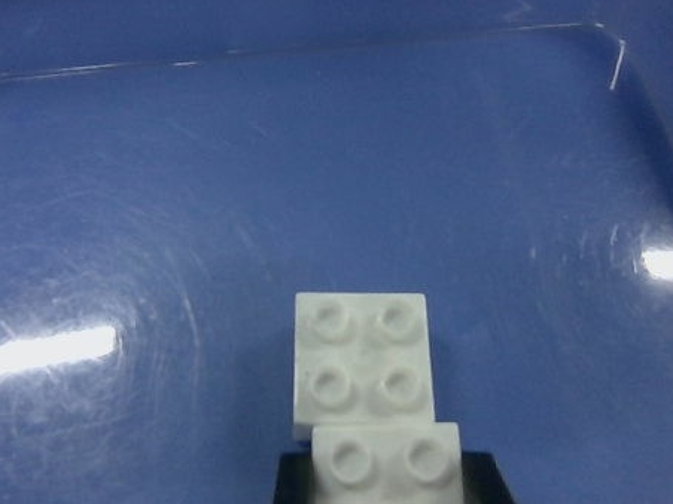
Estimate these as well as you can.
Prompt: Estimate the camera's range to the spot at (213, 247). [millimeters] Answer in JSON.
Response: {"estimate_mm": 196}

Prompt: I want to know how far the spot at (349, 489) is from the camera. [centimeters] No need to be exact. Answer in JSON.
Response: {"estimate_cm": 15}

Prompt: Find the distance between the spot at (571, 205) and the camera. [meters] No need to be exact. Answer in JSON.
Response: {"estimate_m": 0.21}

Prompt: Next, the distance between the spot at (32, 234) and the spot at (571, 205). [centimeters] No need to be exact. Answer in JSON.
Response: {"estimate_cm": 16}

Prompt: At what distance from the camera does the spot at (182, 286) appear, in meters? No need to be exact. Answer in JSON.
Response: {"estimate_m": 0.19}

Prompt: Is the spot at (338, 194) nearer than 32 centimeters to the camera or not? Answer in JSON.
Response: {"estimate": true}

